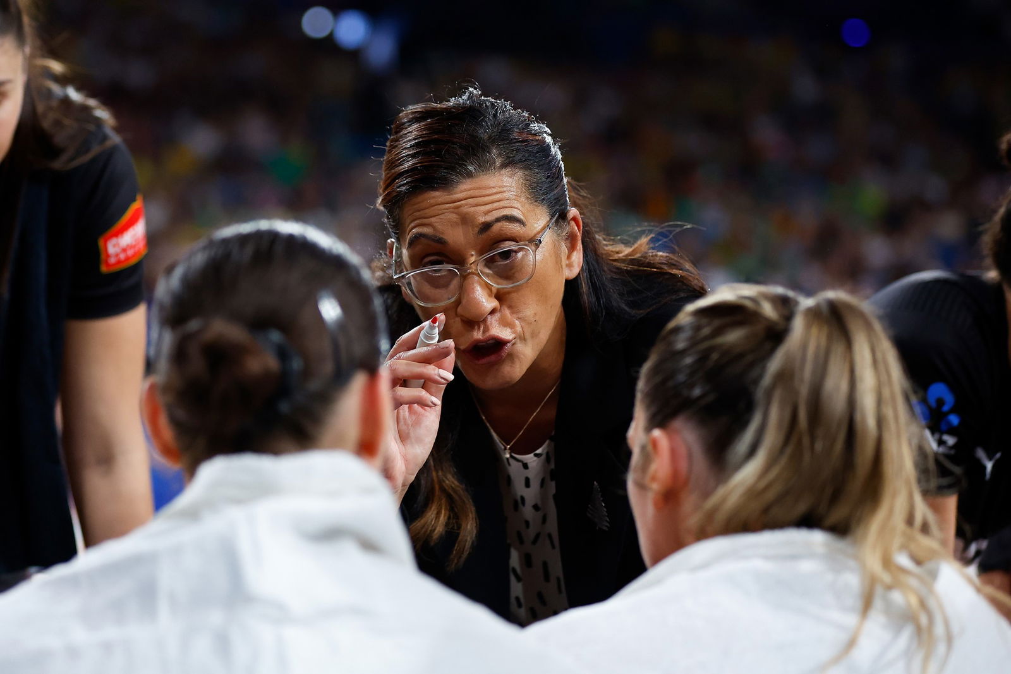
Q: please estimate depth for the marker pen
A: 4.6 ft.
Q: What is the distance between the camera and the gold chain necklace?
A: 5.0 ft.
